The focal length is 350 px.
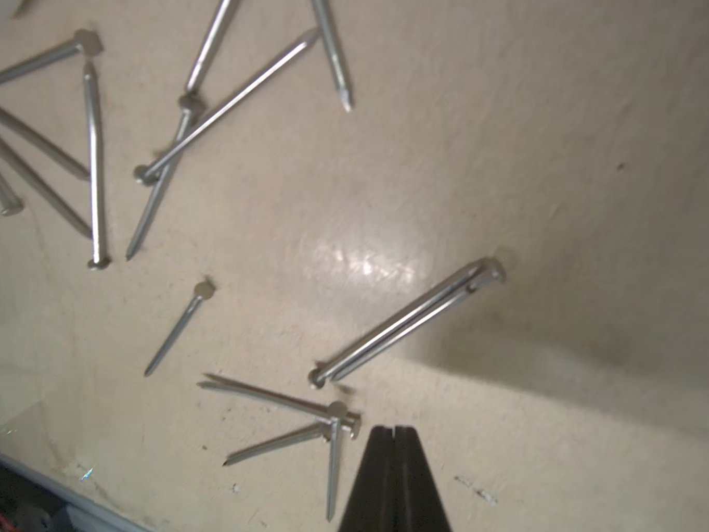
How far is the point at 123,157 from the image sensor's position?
13.3cm

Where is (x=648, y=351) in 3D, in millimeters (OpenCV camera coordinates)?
(77, 21, 84)

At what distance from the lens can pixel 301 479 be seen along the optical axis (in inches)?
6.56

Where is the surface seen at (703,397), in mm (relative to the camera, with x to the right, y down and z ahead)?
(91, 32, 82)

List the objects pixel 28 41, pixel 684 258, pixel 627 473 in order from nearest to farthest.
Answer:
pixel 684 258, pixel 627 473, pixel 28 41

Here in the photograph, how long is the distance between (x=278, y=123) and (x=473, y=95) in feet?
0.181

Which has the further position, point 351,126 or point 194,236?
point 194,236

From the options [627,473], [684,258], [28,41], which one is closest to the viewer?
[684,258]

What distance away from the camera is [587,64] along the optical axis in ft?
0.221

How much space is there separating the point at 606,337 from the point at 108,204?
177mm

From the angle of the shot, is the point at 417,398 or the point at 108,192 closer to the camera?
the point at 417,398

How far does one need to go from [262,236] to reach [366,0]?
72 mm

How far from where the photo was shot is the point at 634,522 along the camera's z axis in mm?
105

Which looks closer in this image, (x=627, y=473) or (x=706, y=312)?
(x=706, y=312)

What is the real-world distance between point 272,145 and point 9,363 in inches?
9.52

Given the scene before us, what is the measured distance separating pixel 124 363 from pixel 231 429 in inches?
2.47

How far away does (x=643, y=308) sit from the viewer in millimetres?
80

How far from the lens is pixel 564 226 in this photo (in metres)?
0.081

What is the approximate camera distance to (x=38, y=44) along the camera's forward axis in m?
0.129

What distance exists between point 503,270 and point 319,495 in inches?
5.25

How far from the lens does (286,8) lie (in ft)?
0.293

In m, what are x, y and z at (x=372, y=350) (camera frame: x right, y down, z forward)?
(0.007, 0.026, 0.120)

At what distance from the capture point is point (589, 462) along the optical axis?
4.05 inches
